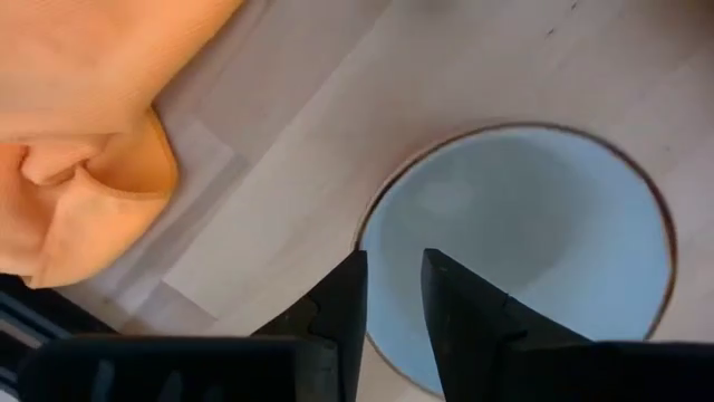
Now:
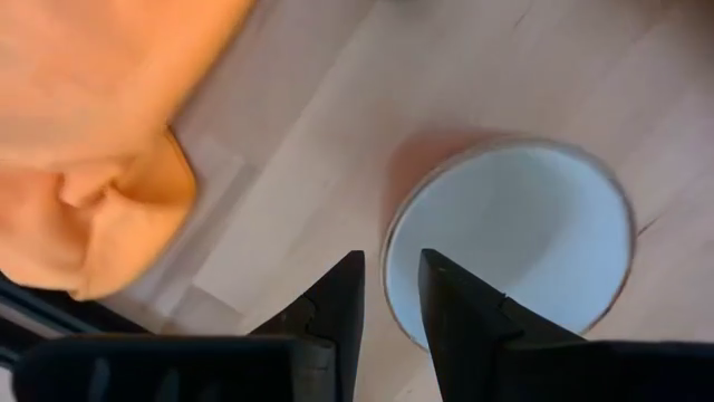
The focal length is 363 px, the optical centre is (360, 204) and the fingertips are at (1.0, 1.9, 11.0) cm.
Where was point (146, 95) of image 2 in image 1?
[130, 68]
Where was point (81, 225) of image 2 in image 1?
[44, 205]
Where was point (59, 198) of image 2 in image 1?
[21, 173]
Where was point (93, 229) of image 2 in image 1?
[56, 211]
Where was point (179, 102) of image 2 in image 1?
[167, 80]
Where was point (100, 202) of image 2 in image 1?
[68, 183]
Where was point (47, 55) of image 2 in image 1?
out of view
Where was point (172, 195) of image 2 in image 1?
[150, 183]
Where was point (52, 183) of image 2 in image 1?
[15, 157]
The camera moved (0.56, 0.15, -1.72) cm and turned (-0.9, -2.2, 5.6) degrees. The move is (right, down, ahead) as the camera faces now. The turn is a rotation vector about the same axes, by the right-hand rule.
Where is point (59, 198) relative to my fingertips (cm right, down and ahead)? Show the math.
Match in image 1: (21, 173)
Lens distortion: small
Corrected for the turn = (21, 173) rotated by (0.9, 2.2, -5.6) degrees = (44, 200)
Parallax in x = 44 - 59 = -15 px
Pixels from centre = 44 - 360 = -316 px
Depth = (focal length * move right - pixels from centre * move ahead) / parallax = (363 * 0.56 - (-316) * (-1.72)) / (-15) = (203.28 - 543.52) / (-15) = -340.24 / (-15) = 22.7 cm
Right of the camera ~ -19.1 cm
Down from the camera ~ -0.4 cm
From the fingertips = (right, down, depth) - fingertips = (-19.1, -0.4, 22.7) - (1.0, 1.9, 11.0) = (-20.1, -2.3, 11.7) cm
Would the fingertips close on that exact spot? no
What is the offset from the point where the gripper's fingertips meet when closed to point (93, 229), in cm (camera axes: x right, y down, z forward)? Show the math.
Match in image 1: (56, 211)
Lens distortion: small
Corrected for the turn = (56, 211) rotated by (0.9, 2.2, -5.6) degrees = (81, 233)
Parallax in x = 81 - 93 = -12 px
Pixels from centre = 81 - 360 = -279 px
Depth = (focal length * move right - pixels from centre * move ahead) / parallax = (363 * 0.56 - (-279) * (-1.72)) / (-12) = (203.28 - 479.88) / (-12) = -276.6 / (-12) = 23.1 cm
Right of the camera ~ -17.3 cm
Down from the camera ~ 1.6 cm
From the fingertips = (right, down, depth) - fingertips = (-17.3, 1.6, 23.1) - (1.0, 1.9, 11.0) = (-18.3, -0.3, 12.1) cm
Would the fingertips close on that exact spot? no
